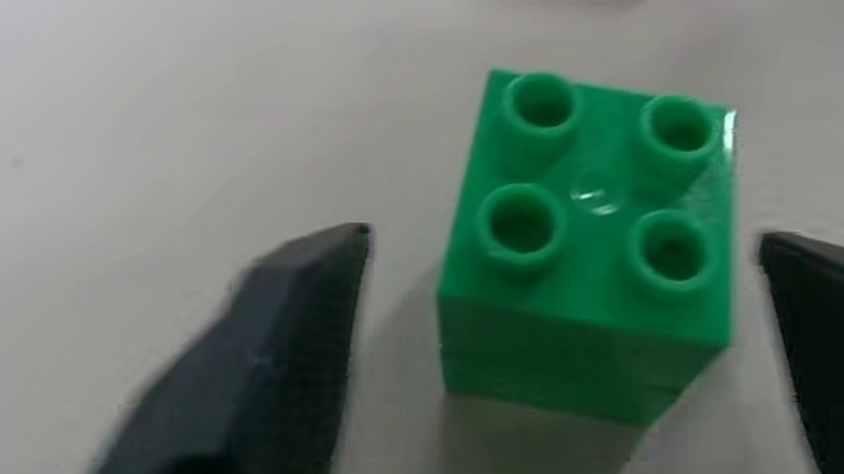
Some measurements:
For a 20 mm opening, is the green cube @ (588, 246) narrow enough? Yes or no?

no

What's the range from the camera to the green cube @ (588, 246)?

Depth: 8.5 cm.

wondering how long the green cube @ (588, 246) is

It's about 4.8 cm long.

